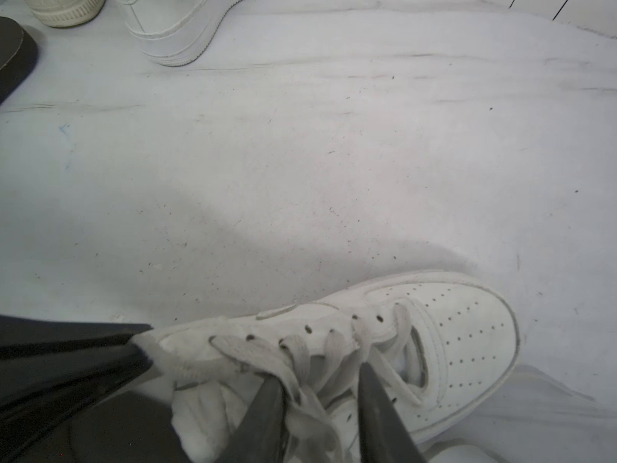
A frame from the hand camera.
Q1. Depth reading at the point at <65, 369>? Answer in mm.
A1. 88

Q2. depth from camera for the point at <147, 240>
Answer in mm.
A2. 243

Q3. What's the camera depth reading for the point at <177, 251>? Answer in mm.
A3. 237

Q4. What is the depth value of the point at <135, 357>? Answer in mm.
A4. 106

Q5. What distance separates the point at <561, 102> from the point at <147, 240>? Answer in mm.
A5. 457

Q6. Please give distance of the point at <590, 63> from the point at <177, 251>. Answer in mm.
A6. 510

